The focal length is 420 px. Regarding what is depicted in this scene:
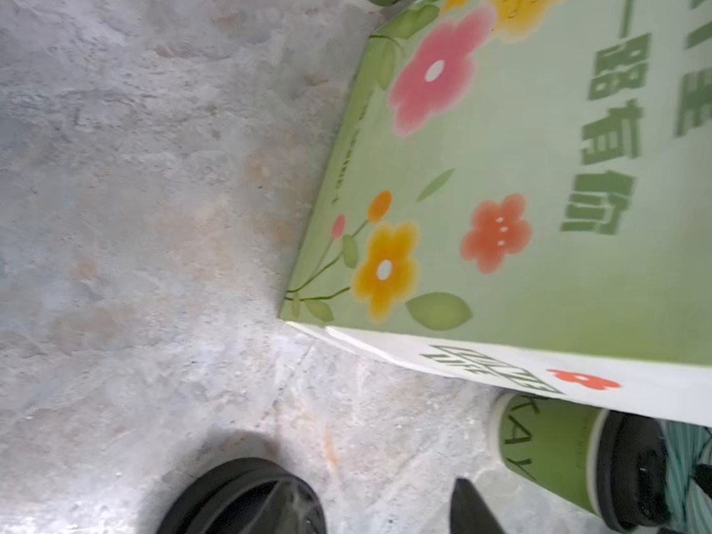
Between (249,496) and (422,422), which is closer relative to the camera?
(249,496)

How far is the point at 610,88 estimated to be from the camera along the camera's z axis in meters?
0.131

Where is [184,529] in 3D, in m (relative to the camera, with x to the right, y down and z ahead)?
(-0.082, 0.118, 0.213)

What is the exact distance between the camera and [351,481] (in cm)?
29.4

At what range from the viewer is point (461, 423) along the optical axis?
14.19 inches

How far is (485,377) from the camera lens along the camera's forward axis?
7.56 inches

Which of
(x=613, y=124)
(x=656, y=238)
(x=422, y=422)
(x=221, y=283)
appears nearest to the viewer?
(x=656, y=238)

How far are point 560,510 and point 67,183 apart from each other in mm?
507

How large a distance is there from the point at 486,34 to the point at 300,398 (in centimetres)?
21.8

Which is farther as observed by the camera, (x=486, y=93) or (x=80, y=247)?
(x=80, y=247)

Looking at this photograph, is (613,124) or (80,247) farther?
(80,247)

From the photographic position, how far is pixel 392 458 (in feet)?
1.036

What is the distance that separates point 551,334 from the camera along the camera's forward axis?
0.121 m

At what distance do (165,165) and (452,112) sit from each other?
0.151 meters

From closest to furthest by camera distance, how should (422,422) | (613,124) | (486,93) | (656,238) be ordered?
(656,238) → (613,124) → (486,93) → (422,422)

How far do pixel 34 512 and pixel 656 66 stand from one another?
290mm

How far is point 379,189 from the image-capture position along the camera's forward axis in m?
0.215

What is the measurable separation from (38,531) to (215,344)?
0.103 meters

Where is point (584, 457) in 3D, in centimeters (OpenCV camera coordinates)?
(16.7, 13.0, 30.7)

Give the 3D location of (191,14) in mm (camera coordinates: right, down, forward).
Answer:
(-91, -132, 237)

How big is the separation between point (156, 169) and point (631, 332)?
22.1 centimetres

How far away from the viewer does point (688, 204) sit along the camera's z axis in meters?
0.103

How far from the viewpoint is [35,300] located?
19.8cm
